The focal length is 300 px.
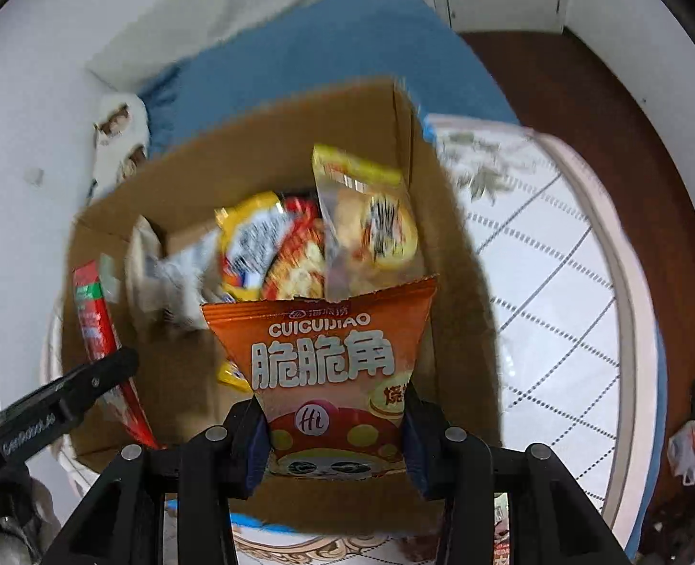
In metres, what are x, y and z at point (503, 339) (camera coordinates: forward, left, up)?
(0.209, -0.125, -0.043)

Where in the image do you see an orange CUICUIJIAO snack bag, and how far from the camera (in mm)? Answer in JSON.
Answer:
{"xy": [327, 359], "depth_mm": 89}

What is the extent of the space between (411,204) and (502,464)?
20.2cm

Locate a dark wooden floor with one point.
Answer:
[625, 118]

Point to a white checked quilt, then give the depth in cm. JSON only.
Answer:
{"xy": [542, 283], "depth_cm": 20.7}

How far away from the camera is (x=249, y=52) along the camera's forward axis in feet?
2.897

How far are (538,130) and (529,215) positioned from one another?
1.151 m

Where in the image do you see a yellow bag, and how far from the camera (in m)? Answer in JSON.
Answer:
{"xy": [253, 236], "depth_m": 0.246}

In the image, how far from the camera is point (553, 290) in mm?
203

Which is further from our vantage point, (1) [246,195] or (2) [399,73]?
(2) [399,73]

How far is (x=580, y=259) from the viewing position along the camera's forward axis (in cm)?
20.1

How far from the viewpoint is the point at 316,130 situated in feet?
0.648

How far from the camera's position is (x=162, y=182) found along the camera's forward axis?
21.7 cm

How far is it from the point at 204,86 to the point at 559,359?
1.361 m

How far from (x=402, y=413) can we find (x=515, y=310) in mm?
170

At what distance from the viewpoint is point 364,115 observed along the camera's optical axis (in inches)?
7.40

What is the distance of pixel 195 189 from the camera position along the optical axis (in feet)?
0.780

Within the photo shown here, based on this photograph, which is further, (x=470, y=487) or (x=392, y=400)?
(x=392, y=400)

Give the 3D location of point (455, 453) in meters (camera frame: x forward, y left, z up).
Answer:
(0.066, -0.030, -0.045)

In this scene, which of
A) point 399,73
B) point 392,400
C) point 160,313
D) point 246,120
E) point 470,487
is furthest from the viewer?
point 399,73

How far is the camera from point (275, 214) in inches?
9.62

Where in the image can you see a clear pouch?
[371,226]
